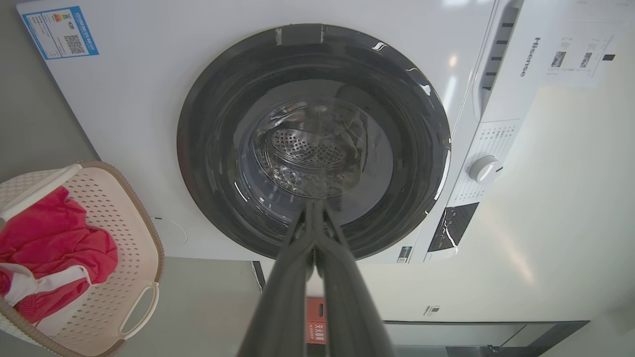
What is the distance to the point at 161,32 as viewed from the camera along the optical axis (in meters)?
0.365

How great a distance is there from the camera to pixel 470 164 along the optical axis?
479mm

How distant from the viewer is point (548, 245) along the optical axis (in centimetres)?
95.5

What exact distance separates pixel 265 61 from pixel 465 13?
29.0 centimetres

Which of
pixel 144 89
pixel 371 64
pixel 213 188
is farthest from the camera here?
pixel 213 188

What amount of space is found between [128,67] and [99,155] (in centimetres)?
23.2

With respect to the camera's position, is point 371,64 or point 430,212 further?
point 430,212

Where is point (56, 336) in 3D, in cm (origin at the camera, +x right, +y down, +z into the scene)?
(-45.0, 28.8, 39.5)

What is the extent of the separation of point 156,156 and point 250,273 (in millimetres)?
1046

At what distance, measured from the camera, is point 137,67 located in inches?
15.70

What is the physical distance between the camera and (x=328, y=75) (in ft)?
1.219

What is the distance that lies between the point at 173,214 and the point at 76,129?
0.261 m

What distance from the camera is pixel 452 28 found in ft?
1.136

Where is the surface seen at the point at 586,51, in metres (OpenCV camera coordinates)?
(0.427, -0.190, 0.366)

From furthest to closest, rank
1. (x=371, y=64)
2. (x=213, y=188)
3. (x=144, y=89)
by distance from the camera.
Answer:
(x=213, y=188), (x=144, y=89), (x=371, y=64)

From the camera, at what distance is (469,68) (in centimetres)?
37.8

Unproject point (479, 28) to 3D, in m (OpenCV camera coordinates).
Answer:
(0.235, -0.206, 0.346)

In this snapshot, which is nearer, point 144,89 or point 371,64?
point 371,64

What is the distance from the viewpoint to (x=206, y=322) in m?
0.952

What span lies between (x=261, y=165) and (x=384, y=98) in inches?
11.15

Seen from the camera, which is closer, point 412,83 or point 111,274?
point 412,83

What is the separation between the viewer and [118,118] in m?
0.457

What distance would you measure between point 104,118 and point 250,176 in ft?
0.968
